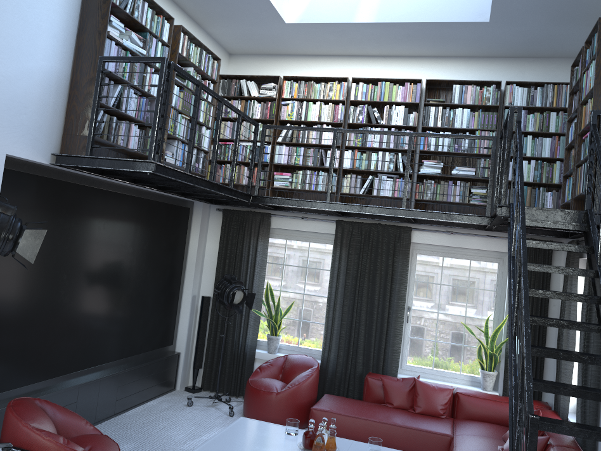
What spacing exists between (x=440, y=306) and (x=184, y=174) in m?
3.66

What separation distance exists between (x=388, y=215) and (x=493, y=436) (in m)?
2.39

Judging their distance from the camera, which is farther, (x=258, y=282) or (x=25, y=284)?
(x=258, y=282)

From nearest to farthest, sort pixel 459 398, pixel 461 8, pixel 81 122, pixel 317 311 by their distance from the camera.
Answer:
pixel 81 122, pixel 461 8, pixel 459 398, pixel 317 311

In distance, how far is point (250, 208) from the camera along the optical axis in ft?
24.5

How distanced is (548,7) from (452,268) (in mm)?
3068

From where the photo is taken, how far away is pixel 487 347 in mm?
6273

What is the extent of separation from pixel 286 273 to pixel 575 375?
351 cm

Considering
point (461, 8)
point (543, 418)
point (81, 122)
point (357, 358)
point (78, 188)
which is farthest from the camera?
point (357, 358)

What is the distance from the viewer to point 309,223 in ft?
23.7

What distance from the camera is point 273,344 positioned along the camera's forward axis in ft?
23.5

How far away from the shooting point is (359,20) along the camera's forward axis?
615cm

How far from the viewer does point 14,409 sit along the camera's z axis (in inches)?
149

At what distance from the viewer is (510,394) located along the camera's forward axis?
11.4ft

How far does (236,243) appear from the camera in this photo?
7.34m

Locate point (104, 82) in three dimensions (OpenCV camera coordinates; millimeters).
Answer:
(-1669, -1213, 4709)

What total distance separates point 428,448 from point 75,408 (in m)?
3.41

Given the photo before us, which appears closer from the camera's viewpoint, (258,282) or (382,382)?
(382,382)

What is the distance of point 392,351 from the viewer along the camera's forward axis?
6.72 m

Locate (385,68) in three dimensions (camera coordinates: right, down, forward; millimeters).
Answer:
(1078, -1995, 7096)

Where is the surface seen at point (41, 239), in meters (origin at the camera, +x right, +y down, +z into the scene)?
(-1.52, 0.08, 3.28)

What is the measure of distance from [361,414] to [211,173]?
290 cm

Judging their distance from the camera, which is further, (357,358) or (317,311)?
(317,311)
